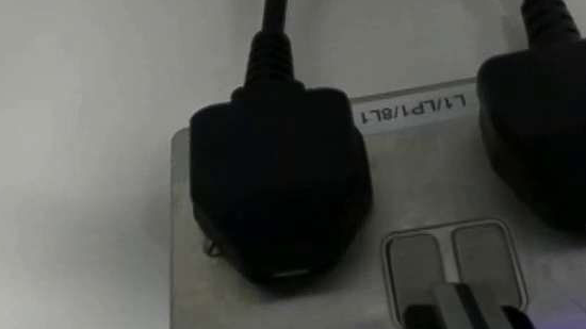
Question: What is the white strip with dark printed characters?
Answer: A printed label

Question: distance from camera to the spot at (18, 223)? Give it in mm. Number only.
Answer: 219

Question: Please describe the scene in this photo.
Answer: A grey metal electrical socket plate is mounted on a pale surface, with two black plugs and their cables attached. Between the plugs is a framed pair of switches, and a printed label runs along the plate's top edge. The dark tips of what looks like a gripper show at the bottom of the photo.

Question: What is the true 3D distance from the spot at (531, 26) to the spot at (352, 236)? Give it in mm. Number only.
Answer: 79

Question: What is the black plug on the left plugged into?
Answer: The grey metal socket plate

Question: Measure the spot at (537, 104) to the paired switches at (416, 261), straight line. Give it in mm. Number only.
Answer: 49

